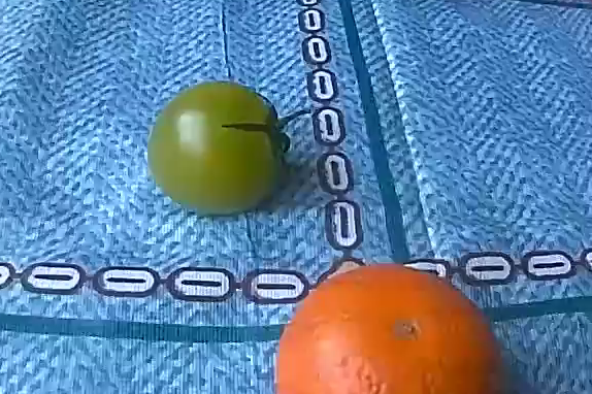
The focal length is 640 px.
What gripper opening do I need for the green tomato at pixel (216,141)? In inches, please.
roughly 1.2 in
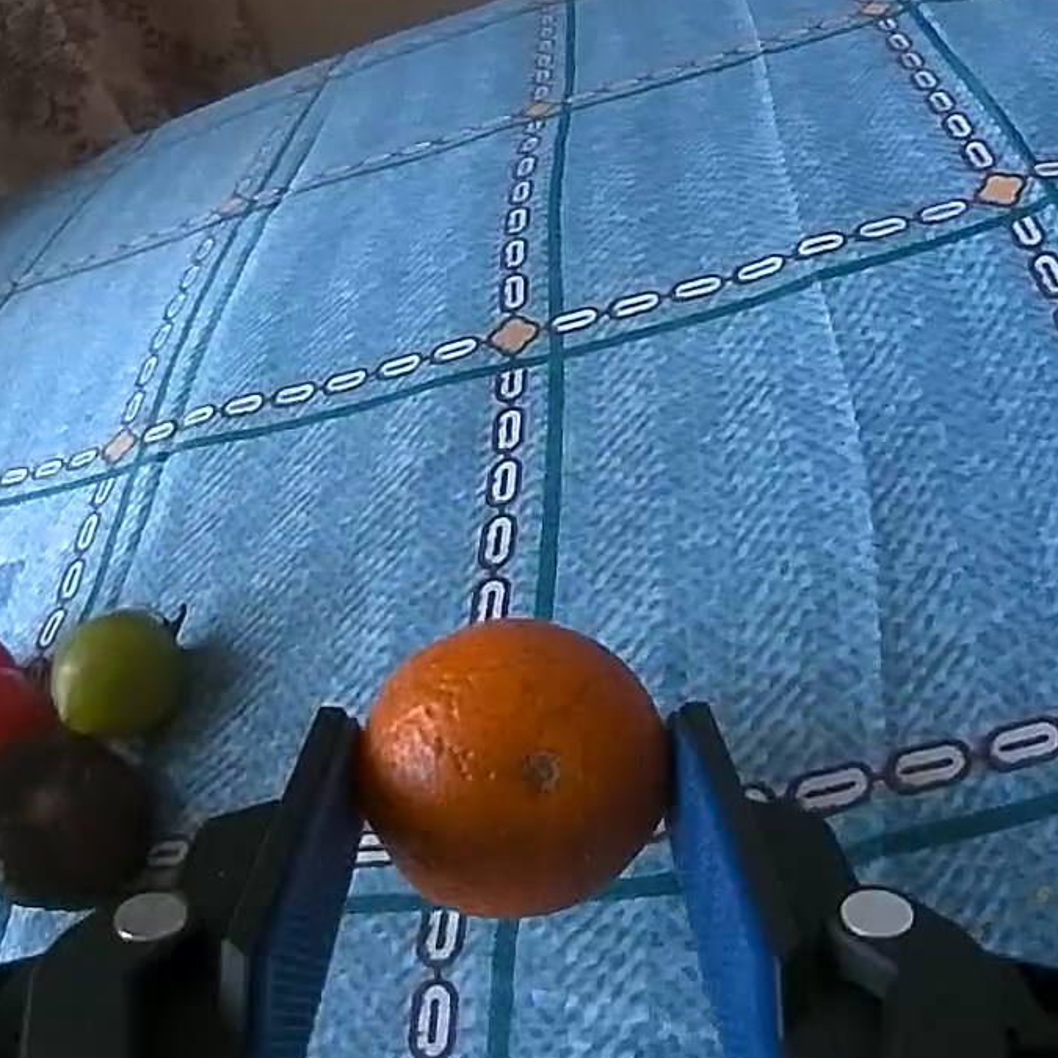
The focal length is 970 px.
What gripper opening do I need for the orange at pixel (518,750)? In inches, please.
roughly 1.4 in
